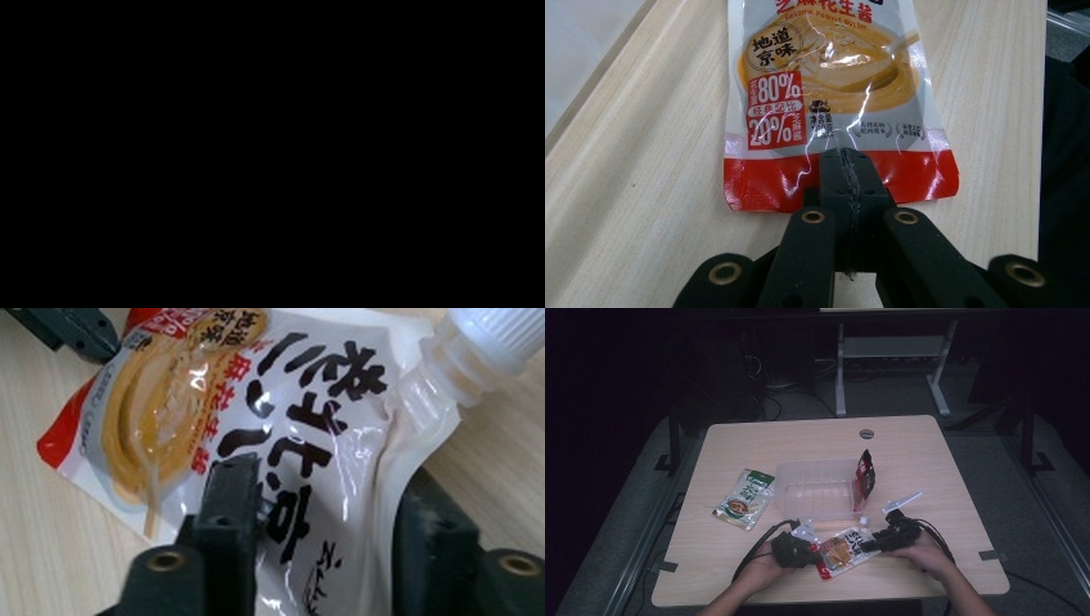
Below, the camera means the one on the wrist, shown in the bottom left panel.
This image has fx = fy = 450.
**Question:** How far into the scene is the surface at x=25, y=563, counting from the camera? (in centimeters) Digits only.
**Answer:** 16.6

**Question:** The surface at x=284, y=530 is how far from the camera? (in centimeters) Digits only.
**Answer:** 10.1

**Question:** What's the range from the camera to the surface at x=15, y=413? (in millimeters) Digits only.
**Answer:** 210

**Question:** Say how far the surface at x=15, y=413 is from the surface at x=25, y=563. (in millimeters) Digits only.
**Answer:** 81

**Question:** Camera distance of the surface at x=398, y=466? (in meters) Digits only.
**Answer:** 0.082

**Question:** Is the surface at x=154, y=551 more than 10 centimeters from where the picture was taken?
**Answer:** nope

